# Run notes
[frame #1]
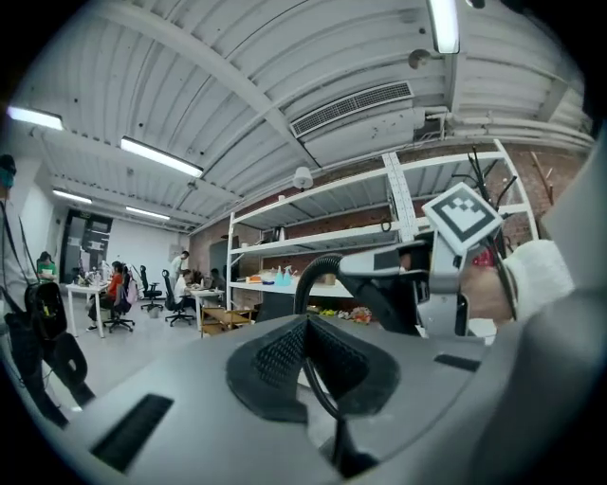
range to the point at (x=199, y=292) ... 2.3 meters
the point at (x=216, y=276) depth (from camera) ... 2.7 meters
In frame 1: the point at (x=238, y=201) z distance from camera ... 3.2 meters
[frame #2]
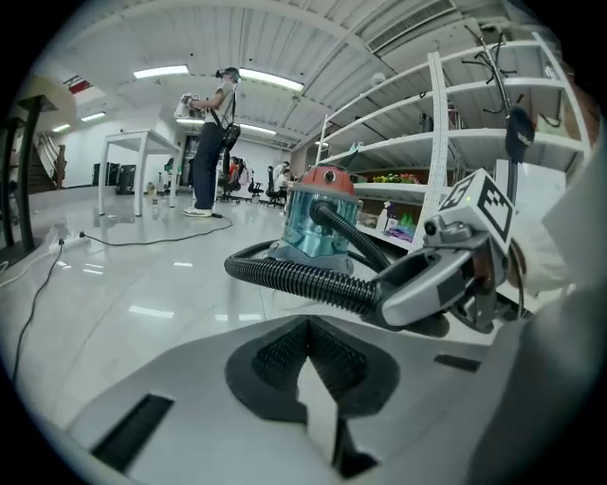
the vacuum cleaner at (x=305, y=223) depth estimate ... 0.5 meters
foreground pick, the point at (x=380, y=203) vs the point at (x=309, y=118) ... the point at (x=380, y=203)
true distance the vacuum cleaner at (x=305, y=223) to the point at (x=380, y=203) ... 1.8 meters
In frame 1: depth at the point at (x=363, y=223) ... 1.6 meters
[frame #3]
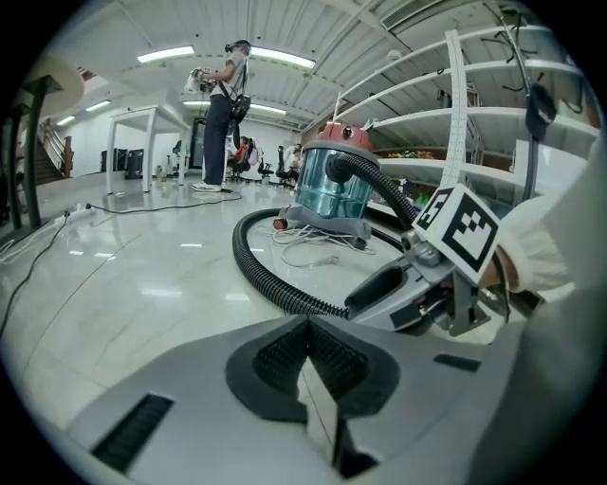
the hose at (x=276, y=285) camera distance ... 0.2 meters
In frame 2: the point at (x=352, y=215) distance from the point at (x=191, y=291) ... 0.6 meters
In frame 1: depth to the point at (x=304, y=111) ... 1.3 meters
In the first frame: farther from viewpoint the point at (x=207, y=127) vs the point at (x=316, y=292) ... the point at (x=207, y=127)
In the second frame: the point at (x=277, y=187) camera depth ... 3.9 meters
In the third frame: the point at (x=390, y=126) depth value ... 1.1 meters
